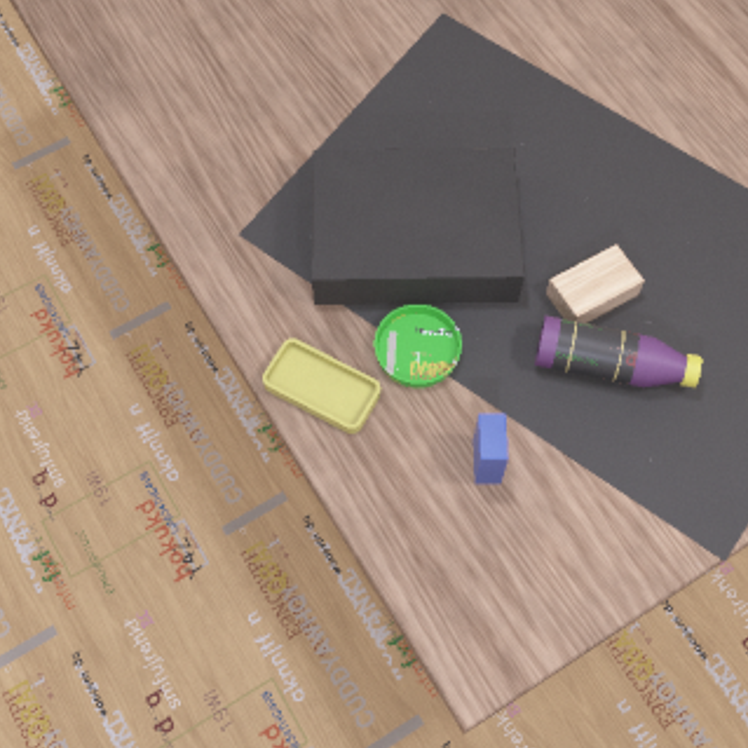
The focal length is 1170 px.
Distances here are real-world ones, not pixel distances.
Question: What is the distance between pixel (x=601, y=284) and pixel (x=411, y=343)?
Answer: Around 19cm

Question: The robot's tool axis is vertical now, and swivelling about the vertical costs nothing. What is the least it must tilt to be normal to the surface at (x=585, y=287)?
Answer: Around 0°

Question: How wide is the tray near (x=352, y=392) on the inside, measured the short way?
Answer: Around 5cm

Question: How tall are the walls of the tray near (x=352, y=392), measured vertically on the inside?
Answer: Around 1cm

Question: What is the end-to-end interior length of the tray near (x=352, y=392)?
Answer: Around 10cm

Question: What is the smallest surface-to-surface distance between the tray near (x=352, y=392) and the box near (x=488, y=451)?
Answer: Around 10cm

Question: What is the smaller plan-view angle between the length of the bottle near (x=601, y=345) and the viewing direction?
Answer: Around 77°

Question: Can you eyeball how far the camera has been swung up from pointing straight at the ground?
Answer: Around 24°

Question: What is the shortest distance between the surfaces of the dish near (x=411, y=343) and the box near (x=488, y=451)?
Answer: Around 6cm

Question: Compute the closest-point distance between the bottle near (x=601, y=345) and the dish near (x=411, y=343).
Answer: Around 7cm

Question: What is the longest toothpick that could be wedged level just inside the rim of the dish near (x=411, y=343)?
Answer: Around 8cm

